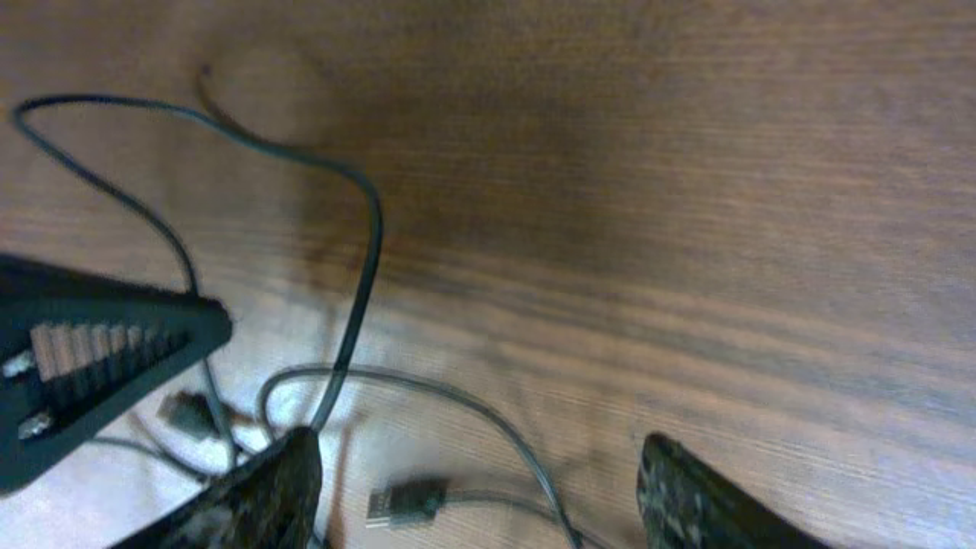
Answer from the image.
Along the camera's viewing axis, the small plug near [404, 505] is 19.7 centimeters out.
Measured sideways from the fingers, the position of the small plug near [404, 505] is 3.2 centimeters to the left.
In the eye-in-hand camera, the up/down gap between the gripper's aim and the small plug near [404, 505] is 9.5 centimeters down.
